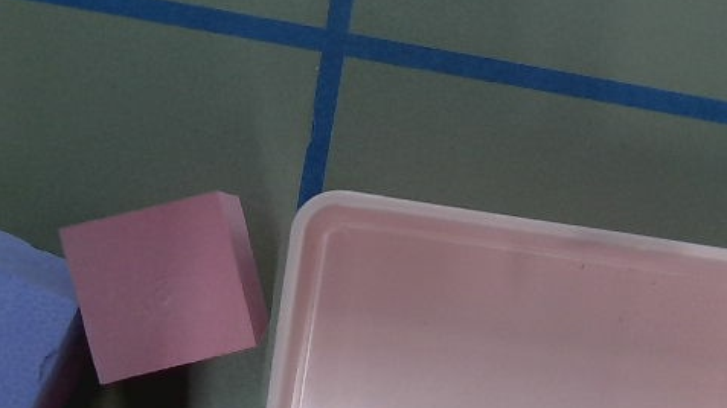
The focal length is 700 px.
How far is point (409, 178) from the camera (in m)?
0.32
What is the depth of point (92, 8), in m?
0.30
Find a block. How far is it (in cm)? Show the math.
Position in the image: (165, 274)
Opposite edges: (148, 208), (185, 362)
Size in pixels = sqrt((185 - 148)^2 + (362 - 208)^2) = 158 px
True size ≈ 5.9 cm
Distance = focal length * true size / size in pixels = 700 * 5.9 / 158 = 26.1 cm
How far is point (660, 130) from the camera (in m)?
0.32
